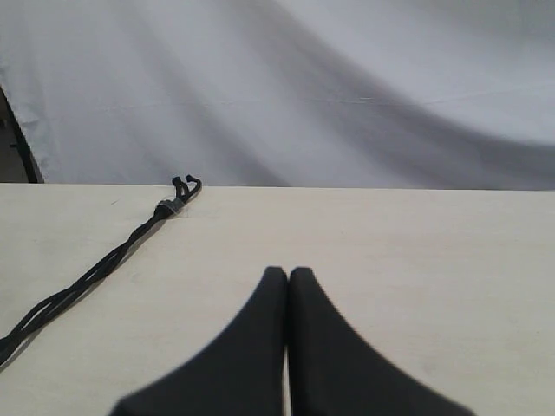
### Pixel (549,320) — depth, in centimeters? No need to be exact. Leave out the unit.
40

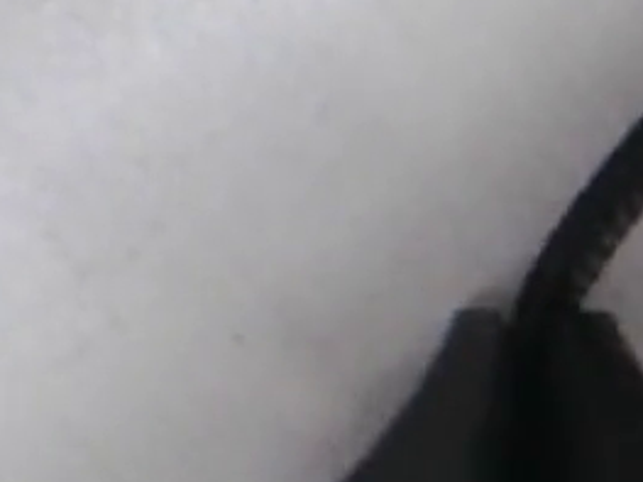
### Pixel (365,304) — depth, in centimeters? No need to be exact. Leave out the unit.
13

